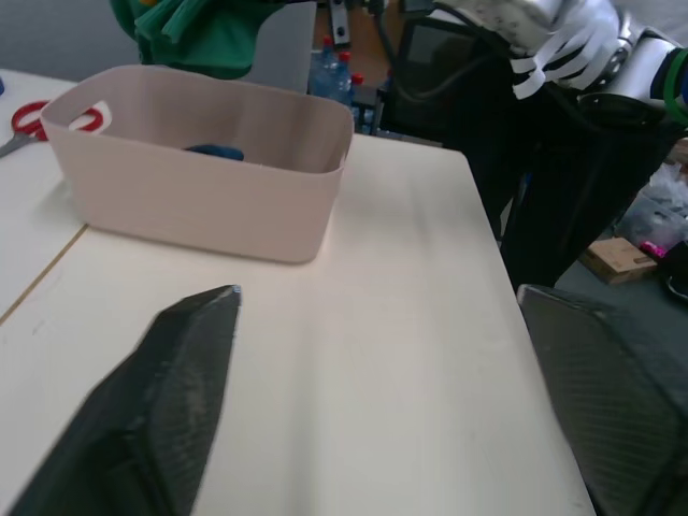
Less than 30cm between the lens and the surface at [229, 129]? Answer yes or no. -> no
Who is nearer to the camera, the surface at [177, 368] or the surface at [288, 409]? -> the surface at [177, 368]
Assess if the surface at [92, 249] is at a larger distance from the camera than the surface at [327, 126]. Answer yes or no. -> no
